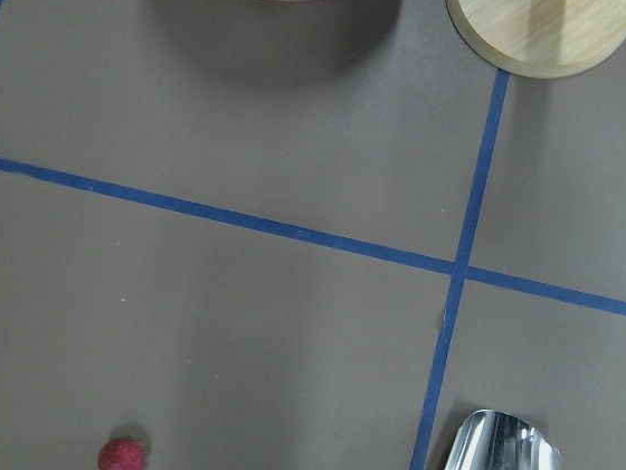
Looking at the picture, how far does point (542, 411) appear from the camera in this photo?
0.373 meters

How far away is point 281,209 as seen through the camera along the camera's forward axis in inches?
15.49

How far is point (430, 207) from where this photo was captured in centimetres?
39.0

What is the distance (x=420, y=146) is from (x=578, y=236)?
0.444ft

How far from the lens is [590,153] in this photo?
0.390m

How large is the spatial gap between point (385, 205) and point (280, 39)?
0.154 meters

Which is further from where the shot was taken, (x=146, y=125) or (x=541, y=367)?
(x=146, y=125)

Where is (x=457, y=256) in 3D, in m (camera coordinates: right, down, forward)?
(0.108, 0.016, 0.386)

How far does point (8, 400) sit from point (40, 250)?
0.375ft

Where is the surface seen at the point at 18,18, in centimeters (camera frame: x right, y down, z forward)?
(-23.5, -17.2, 41.6)

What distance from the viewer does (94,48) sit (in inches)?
16.19

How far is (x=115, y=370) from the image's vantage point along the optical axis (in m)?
0.385

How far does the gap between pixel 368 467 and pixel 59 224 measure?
294 millimetres

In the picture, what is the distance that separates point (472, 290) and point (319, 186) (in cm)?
13.9

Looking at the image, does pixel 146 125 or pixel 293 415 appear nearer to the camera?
pixel 293 415

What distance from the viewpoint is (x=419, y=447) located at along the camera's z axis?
1.222 feet

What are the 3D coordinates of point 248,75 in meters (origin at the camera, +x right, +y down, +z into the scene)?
(-0.050, -0.124, 0.405)

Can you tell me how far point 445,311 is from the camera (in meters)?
0.382

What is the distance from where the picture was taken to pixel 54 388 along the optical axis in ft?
1.263

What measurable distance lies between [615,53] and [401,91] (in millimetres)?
167
